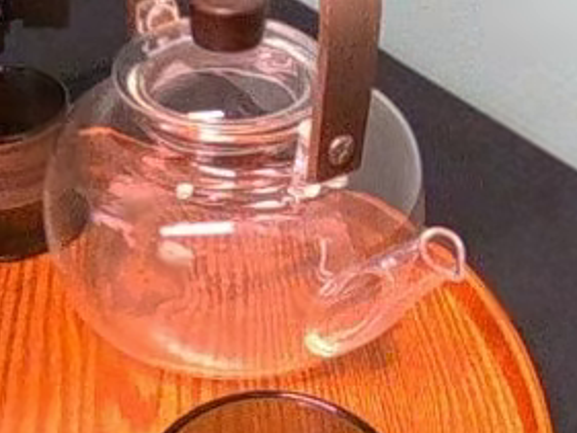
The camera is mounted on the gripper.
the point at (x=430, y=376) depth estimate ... 0.30 m
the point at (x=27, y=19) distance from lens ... 0.31 m
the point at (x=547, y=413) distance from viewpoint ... 0.28 m
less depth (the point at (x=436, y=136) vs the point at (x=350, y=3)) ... the point at (x=350, y=3)
